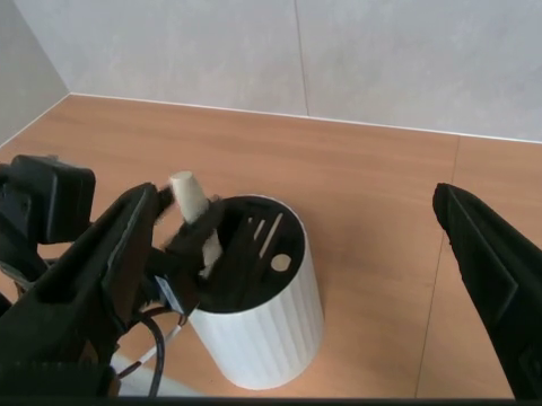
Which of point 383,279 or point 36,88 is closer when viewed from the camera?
point 383,279

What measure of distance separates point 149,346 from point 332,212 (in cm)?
36.3

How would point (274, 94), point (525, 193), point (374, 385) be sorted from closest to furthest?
point (374, 385), point (525, 193), point (274, 94)

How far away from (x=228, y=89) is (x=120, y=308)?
0.835 metres

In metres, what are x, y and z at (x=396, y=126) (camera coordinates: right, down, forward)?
(0.258, -0.156, 0.758)

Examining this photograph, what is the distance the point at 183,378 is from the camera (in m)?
0.496

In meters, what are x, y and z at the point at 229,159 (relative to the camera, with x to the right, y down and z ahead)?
(-0.091, -0.096, 0.825)

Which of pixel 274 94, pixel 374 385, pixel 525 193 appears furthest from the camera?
pixel 274 94

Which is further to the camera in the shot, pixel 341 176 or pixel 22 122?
pixel 22 122

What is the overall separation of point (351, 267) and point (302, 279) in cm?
22.0

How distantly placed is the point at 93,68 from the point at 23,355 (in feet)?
3.661

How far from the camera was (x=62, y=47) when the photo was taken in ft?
3.289

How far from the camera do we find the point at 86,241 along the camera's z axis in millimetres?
97

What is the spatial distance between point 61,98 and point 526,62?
1.148 m

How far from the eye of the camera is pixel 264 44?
74.8 centimetres

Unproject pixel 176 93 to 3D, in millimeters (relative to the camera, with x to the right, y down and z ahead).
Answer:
(-243, -283, 953)

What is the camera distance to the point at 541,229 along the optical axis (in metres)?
0.561

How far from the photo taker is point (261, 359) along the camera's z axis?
0.405 m

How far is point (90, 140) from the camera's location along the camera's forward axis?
1.003 metres

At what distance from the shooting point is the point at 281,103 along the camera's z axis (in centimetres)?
84.0

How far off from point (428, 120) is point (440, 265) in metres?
0.314

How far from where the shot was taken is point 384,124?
0.766 meters

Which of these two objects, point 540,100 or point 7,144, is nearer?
point 540,100
